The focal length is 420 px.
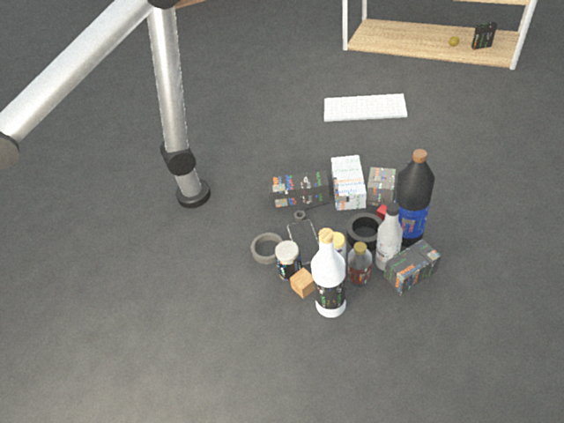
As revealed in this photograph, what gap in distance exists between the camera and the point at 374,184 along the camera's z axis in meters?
1.248

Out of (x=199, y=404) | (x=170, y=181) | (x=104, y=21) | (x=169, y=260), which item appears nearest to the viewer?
(x=104, y=21)

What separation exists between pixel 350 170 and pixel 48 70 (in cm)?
84.2

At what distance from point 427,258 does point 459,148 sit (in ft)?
1.734

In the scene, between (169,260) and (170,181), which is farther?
(170,181)

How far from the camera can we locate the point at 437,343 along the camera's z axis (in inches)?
39.49

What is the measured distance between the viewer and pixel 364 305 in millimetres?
1089

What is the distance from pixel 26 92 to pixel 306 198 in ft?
2.557

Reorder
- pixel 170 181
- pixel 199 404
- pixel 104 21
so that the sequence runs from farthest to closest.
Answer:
pixel 170 181
pixel 199 404
pixel 104 21

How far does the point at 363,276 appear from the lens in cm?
108.4

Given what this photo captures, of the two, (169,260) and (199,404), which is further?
(169,260)

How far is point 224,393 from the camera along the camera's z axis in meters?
0.988

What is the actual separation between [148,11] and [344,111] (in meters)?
0.840

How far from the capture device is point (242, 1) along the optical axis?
2.386 m

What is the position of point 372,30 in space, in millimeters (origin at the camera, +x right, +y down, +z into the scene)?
(423, -849, 1983)

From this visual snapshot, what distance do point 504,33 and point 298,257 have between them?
146.8 cm

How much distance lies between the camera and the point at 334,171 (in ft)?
4.342

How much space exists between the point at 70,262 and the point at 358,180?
3.016 feet

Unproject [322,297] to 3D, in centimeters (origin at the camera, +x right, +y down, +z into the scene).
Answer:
(9.6, 20.6, 101.3)

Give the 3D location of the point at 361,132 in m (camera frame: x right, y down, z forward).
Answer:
(0.288, -0.285, 1.530)

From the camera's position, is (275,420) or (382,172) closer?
(275,420)

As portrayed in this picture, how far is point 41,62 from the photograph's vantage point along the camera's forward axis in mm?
2201

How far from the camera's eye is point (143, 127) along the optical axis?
171.5 cm
